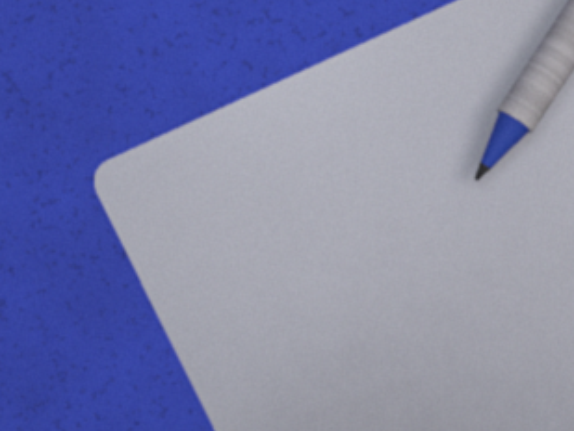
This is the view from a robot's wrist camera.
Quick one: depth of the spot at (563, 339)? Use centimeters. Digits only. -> 37.5
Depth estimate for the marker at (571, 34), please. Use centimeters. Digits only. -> 34.9
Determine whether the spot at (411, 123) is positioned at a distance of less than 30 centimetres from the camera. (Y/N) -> N
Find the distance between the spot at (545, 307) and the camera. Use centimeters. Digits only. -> 37.5
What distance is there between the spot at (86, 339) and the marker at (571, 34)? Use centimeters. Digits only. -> 25.9
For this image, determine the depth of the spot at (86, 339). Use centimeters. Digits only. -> 39.1
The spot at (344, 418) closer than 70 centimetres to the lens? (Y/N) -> Y
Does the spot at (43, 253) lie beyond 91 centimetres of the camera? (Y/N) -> N
